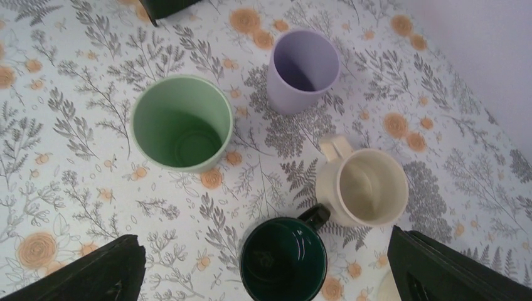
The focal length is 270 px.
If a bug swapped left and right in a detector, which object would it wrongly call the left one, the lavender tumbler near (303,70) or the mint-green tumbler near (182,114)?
The lavender tumbler
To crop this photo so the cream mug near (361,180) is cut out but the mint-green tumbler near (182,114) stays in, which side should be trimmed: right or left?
Right
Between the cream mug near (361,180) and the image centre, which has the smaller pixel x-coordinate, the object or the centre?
The centre
